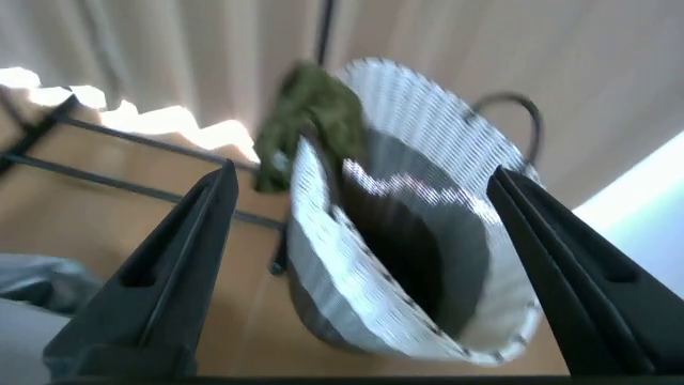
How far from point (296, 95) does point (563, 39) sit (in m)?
0.62

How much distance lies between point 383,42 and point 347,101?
340mm

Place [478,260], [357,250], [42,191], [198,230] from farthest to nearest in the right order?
[42,191] > [478,260] > [357,250] > [198,230]

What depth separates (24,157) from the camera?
831 millimetres

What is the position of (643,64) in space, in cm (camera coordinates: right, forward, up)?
(65.7, 73.8, 27.8)

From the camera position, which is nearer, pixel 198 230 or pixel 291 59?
pixel 198 230

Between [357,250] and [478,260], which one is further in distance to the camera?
[478,260]

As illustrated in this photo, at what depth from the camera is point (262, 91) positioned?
941 mm

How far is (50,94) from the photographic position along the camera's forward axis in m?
0.94

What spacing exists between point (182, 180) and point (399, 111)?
56.2cm

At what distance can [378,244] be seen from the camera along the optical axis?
872 mm

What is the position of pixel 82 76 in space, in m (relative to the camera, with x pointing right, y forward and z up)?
(-0.679, 0.911, 0.311)

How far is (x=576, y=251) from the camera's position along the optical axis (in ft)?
0.41

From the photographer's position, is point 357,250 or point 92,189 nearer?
point 357,250

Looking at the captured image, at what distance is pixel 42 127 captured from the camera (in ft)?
2.91

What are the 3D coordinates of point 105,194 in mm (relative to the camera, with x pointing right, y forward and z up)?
(-557, 821, -1)

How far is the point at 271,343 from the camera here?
0.72 meters

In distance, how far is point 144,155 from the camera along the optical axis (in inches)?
35.27

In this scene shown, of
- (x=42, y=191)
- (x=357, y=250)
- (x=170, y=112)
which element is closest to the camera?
(x=357, y=250)

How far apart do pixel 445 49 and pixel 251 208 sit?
1.919 feet

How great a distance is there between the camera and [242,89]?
92.3 cm

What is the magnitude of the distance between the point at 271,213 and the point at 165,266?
75.2 centimetres

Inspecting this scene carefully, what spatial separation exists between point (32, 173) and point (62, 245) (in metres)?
0.22
